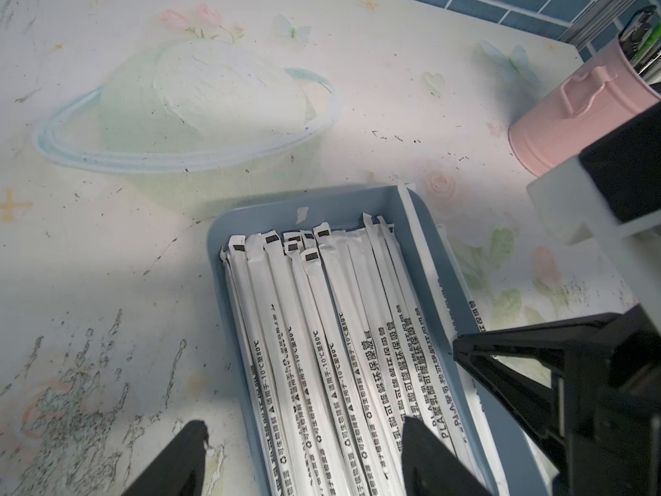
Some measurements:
[INFO] the spot at pixel (107, 324)/the spot at pixel (511, 272) farther from lens: The spot at pixel (511, 272).
[INFO] viewer distance to the spot at pixel (369, 417): 20.0 centimetres.
[INFO] distance from camera to the spot at pixel (242, 55): 29.2 centimetres.
